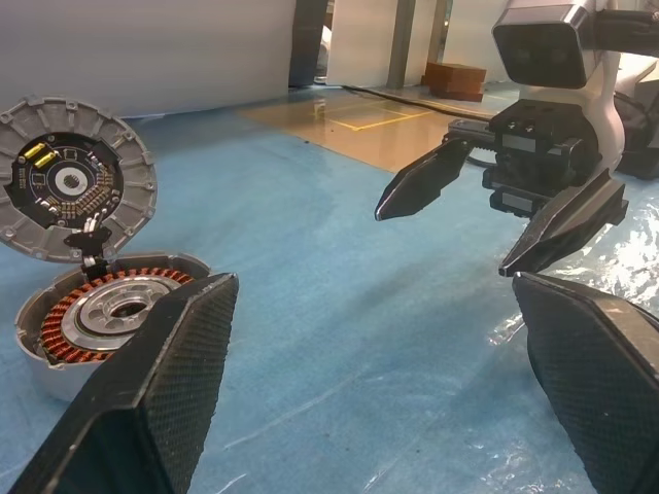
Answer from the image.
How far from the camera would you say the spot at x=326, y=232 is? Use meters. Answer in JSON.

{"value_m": 0.339}

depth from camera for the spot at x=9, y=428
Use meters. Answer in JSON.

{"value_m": 0.172}

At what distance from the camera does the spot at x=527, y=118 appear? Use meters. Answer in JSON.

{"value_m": 0.213}

